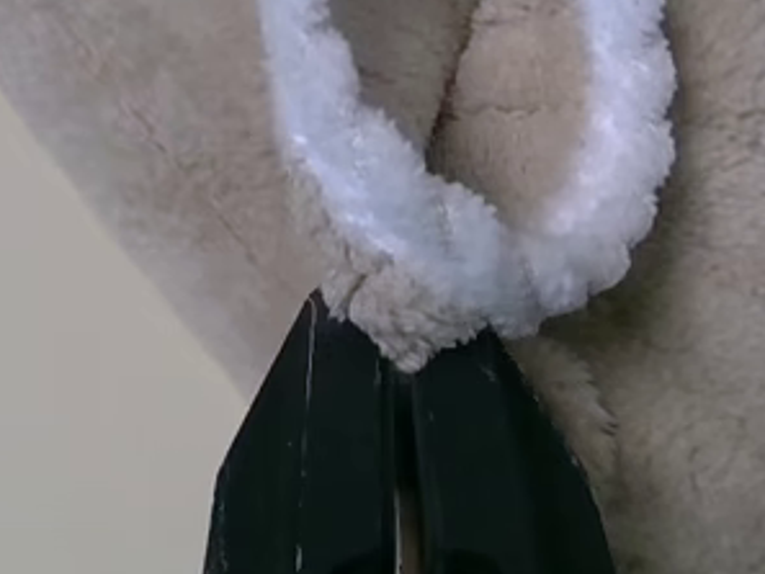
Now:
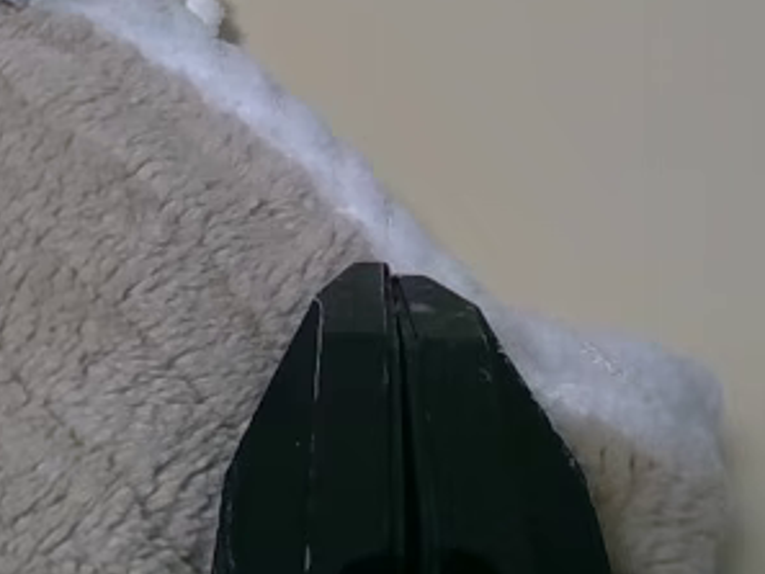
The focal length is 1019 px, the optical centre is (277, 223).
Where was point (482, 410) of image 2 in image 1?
on the gripper
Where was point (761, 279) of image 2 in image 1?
out of view
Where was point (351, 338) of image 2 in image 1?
on the gripper
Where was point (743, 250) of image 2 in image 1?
out of view
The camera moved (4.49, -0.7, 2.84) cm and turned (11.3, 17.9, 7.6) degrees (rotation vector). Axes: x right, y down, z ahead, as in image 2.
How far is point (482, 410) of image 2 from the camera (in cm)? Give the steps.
Match in image 1: it moves with the camera, so can't triangulate
Estimated depth ≈ 9.0 cm
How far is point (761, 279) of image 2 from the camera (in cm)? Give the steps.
Match in image 1: out of view, so can't triangulate
Estimated depth ≈ 13.8 cm
